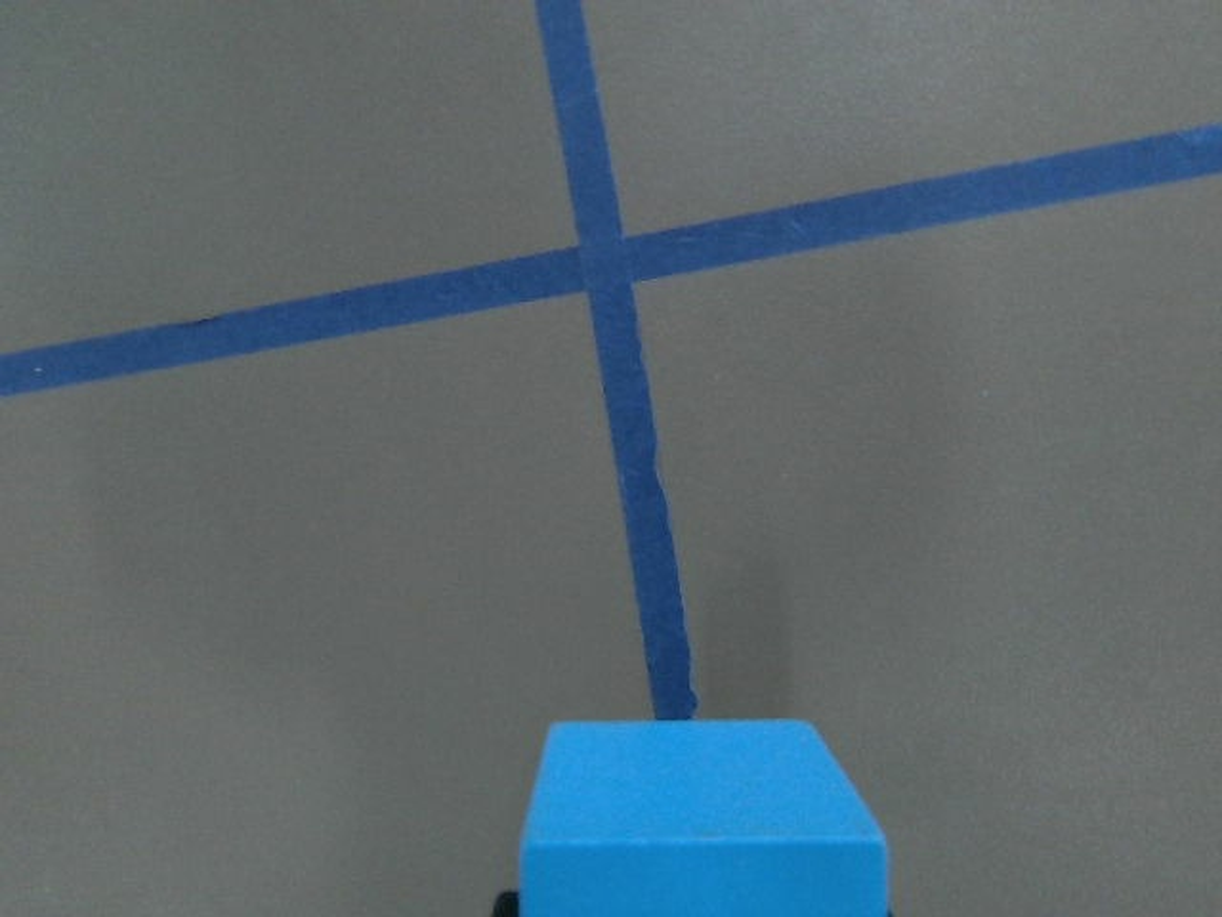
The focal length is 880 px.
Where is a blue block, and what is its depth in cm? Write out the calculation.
Position in the image: (707, 816)
Edges: (527, 818), (873, 818)
Apparent size = 873 - 527 = 346 px
Real size ≈ 4.6 cm
Distance = focal length · real size / apparent size = 880 · 4.6 / 346 = 11.7 cm
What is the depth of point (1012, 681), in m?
0.187
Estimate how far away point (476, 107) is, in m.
0.194
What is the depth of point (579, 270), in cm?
19.3
